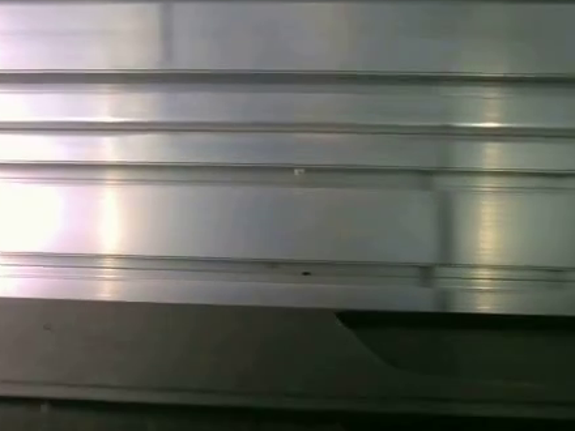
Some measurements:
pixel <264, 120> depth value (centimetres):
22.5
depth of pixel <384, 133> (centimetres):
22.4
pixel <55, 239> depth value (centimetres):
23.2
